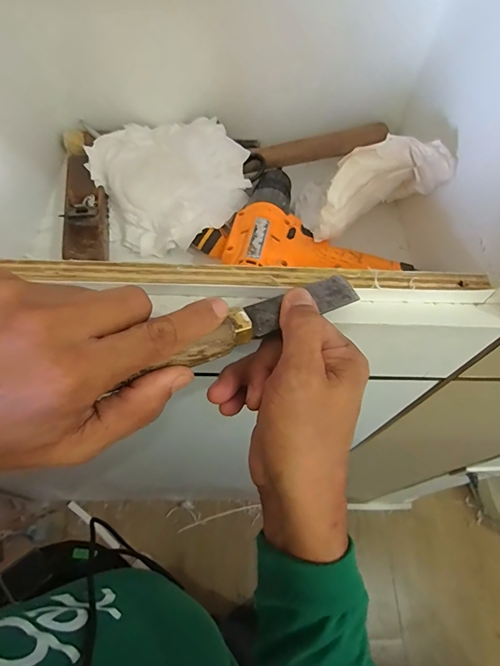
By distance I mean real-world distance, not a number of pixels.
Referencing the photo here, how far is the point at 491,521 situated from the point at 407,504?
31.6 cm

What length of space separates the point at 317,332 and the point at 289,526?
114 millimetres

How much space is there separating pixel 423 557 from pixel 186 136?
1536mm

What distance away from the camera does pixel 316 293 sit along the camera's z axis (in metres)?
0.277

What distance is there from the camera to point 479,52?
14.86 inches

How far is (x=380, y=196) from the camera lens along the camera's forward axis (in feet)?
1.260

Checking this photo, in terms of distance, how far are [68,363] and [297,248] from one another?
26.3 cm

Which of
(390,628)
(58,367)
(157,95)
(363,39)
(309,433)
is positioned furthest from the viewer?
(390,628)

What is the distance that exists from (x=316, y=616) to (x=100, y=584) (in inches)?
10.57

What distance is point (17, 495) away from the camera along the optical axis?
1.172 metres

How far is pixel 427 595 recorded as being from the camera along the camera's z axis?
1.310m

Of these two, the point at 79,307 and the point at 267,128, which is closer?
the point at 79,307

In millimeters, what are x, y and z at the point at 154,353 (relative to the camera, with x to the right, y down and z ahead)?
(-47, 10, 192)

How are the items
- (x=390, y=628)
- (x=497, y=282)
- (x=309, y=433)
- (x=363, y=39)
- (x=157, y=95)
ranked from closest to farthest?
(x=309, y=433) < (x=497, y=282) < (x=363, y=39) < (x=157, y=95) < (x=390, y=628)

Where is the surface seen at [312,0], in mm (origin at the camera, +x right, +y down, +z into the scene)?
(60, -321, 373)

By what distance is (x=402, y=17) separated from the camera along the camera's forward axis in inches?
14.89

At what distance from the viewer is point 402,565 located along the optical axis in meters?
1.331

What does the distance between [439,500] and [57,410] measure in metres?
1.601

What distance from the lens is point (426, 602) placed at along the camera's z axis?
1.300 m

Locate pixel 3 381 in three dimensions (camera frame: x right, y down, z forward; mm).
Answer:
(-100, 20, 157)

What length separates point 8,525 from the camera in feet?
4.281

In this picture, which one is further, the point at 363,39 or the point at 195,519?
the point at 195,519
